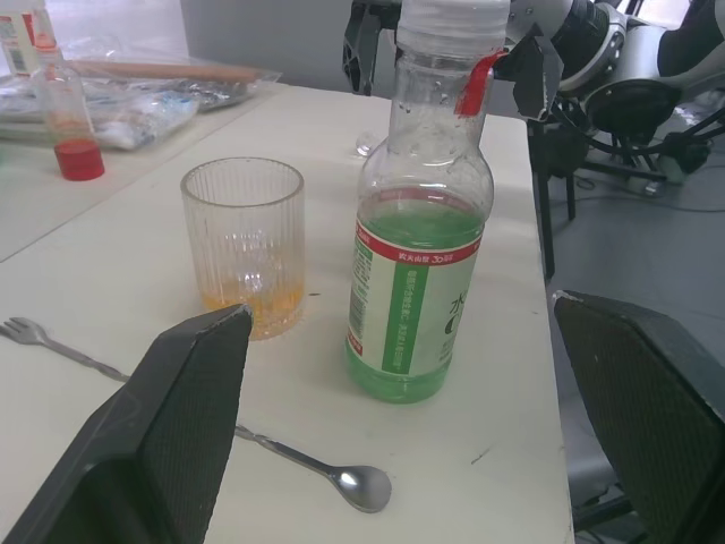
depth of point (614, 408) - 7.7 cm
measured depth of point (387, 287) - 21.1 cm
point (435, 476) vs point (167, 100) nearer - Point (435, 476)
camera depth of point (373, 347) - 23.3 cm
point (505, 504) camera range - 20.3 cm
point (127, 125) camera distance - 47.2 cm
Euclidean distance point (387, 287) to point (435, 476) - 9.3 cm
